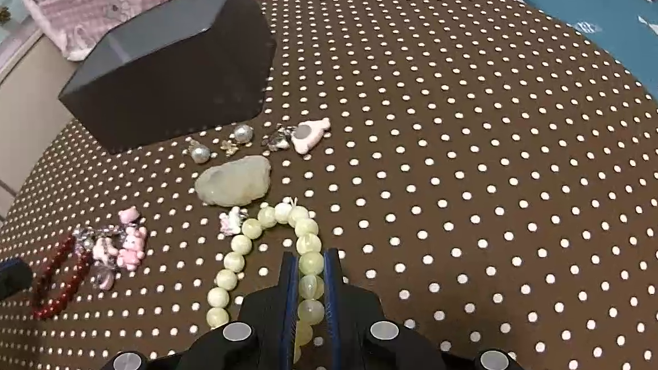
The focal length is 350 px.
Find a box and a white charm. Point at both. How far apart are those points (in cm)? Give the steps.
Box: pixel (186, 67), depth ≈ 18.8 cm
White charm: pixel (306, 137), depth ≈ 18.7 cm
Difference across the image ≈ 8.1 cm
Depth difference = 18.8 - 18.7 = 0.1 cm
Distance = √(difference across the image² + depth difference²) = √(8.1² + 0.1²) = 8.1 cm
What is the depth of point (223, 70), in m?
0.190
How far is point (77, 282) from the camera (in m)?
0.185
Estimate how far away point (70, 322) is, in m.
0.170
